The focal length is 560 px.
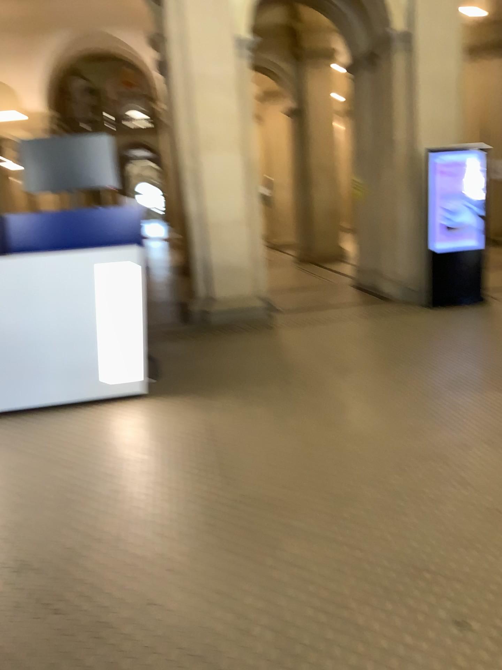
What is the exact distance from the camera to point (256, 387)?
430 centimetres

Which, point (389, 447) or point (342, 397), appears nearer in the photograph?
point (389, 447)

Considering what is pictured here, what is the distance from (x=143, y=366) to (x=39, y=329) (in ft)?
2.67

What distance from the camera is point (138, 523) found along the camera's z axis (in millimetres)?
2590

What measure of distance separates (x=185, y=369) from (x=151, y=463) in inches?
69.1

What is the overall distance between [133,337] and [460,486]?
2.57m

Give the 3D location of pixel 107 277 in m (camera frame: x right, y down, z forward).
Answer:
(-1.06, -0.41, 4.11)

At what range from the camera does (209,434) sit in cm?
351

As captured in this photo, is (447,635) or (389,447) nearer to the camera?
(447,635)

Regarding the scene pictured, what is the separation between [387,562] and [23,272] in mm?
3108

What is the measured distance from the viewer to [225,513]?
103 inches

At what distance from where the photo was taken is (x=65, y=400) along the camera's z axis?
14.0ft

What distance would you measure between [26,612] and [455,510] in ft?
5.91

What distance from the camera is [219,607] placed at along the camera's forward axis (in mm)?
2016

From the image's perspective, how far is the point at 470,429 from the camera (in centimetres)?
328

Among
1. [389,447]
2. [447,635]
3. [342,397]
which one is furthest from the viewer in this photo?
[342,397]

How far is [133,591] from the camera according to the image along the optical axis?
2.13 metres

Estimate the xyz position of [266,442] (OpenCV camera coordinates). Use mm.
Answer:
(87, 648, 3326)

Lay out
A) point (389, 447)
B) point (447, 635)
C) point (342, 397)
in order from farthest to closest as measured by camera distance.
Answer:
point (342, 397) → point (389, 447) → point (447, 635)

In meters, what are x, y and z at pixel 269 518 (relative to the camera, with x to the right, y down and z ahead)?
(0.08, 0.84, 2.54)

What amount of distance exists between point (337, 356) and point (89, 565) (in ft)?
10.2

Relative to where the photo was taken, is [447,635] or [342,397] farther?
[342,397]

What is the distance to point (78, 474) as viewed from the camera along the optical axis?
3.13 m
